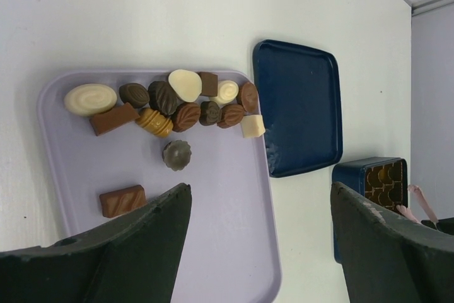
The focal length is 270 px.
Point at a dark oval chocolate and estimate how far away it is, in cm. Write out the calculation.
Location: (133, 94)
Opposite edges: (130, 83), (138, 108)
Apparent size = sqrt((138 - 130)^2 + (108 - 83)^2) = 26 px
Actual size: about 2.2 cm
Depth = focal length * actual size / apparent size = 270 * 2.2 / 26 = 22.8 cm
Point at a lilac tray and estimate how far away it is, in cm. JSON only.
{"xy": [230, 271], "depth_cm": 32.9}
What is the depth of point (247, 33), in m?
0.34
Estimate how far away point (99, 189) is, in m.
0.23
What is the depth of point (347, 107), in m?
0.51
